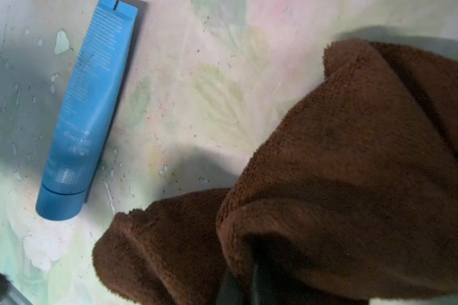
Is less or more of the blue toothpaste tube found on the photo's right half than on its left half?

less

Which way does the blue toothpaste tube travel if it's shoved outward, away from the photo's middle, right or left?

left

